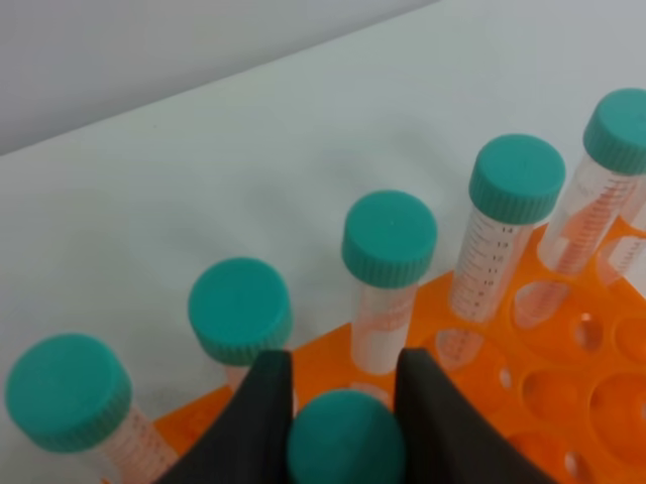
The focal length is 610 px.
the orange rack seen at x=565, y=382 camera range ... 179 millimetres
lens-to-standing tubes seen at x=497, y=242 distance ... 152 millimetres
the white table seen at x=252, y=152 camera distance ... 332 millimetres
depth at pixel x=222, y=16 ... 347 millimetres
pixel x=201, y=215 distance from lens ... 306 millimetres
